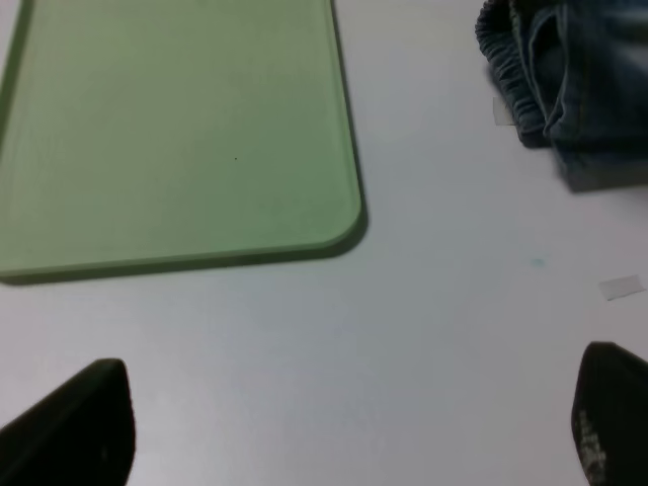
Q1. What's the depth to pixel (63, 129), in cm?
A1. Somewhere near 44.3 centimetres.

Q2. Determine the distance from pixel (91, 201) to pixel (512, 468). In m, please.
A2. Approximately 0.305 metres.

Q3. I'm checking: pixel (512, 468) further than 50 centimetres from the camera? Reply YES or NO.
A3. NO

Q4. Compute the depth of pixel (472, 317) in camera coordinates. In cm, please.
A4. Its depth is about 37.5 centimetres.

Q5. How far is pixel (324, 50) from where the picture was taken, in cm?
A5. Somewhere near 49.4 centimetres.

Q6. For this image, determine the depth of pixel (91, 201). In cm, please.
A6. 41.2 centimetres.

